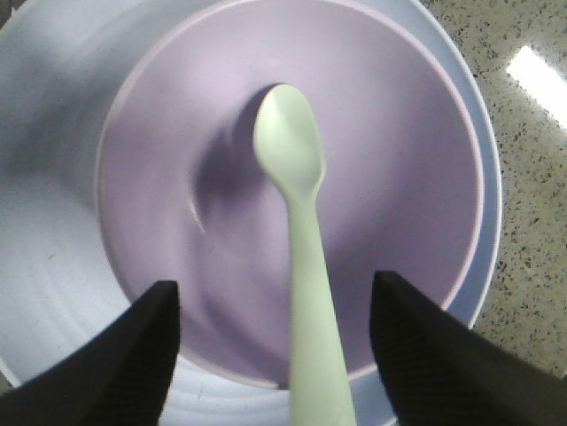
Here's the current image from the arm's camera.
Could you estimate how far the spoon at 288,148 is from the fingertips of the gripper? Tell me briefly. Answer: 8.5 cm, roughly.
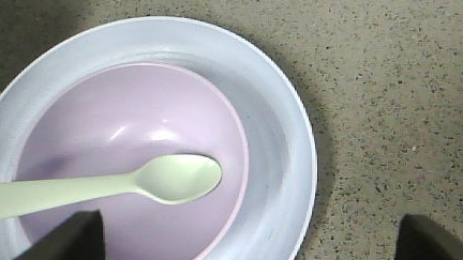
Could you estimate how far the spoon at 179,178 is from the fingertips of the gripper? Tell me briefly. Answer: 22.1 cm, roughly.
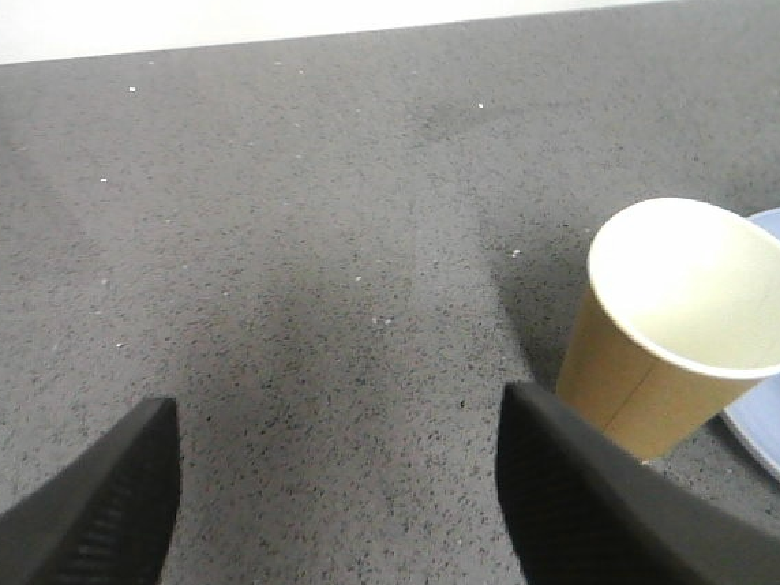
Could you estimate how far the plate at 754,416 is from the fingertips of the gripper? Tell me briefly. Answer: 33.3 cm, roughly.
